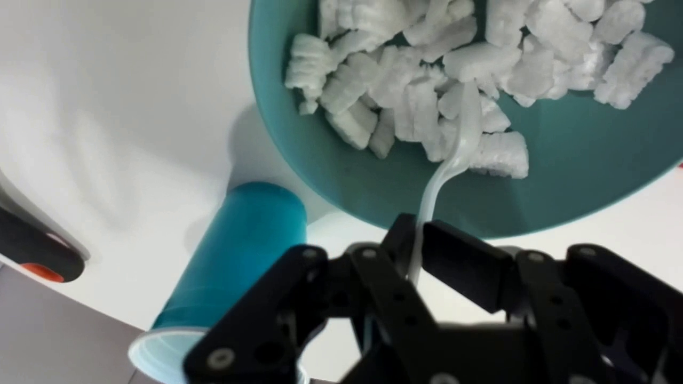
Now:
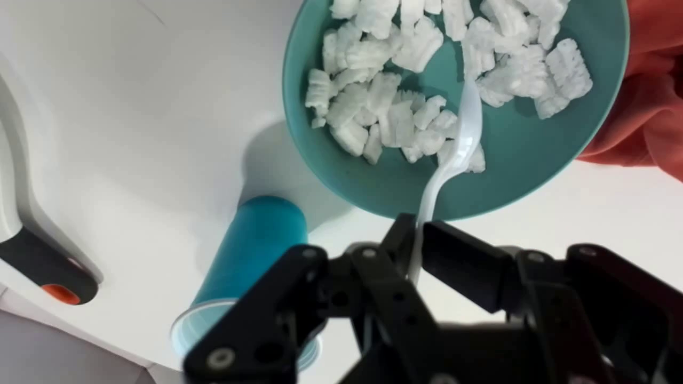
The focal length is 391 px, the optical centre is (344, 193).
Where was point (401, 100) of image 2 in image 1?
[424, 77]
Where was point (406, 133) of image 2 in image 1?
[427, 123]
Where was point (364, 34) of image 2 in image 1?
out of view
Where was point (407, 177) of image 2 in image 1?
[425, 175]
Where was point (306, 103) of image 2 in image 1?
[287, 83]
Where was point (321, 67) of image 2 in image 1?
[315, 29]
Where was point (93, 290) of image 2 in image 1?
[79, 268]
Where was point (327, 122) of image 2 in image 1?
[322, 106]
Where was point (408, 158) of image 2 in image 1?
[429, 156]
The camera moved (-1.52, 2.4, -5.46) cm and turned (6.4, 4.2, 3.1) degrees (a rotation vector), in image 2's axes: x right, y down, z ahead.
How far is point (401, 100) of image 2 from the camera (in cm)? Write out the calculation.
Match in image 1: (424, 77)
Lens distortion: small
Without the rotation = (424, 77) rotated by (-6.4, -4.2, -3.1) degrees = (388, 121)
Parallax in y = 121 - 100 = 21 px
Pixels from centre = 121 - 193 = -72 px
Depth = (focal length * move down - pixels from centre * move ahead) / parallax = (391 * 2.4 - (-72) * (-5.46)) / 21 = (938.4 - 393.12) / 21 = 545.28 / 21 = 26.0 cm
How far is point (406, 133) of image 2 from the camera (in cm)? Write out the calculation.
Match in image 1: (427, 123)
Lens distortion: small
Without the rotation = (427, 123) rotated by (-6.4, -4.2, -3.1) degrees = (394, 164)
Parallax in y = 164 - 133 = 31 px
Pixels from centre = 164 - 193 = -29 px
Depth = (focal length * move down - pixels from centre * move ahead) / parallax = (391 * 2.4 - (-29) * (-5.46)) / 31 = (938.4 - 158.34) / 31 = 780.06 / 31 = 25.2 cm
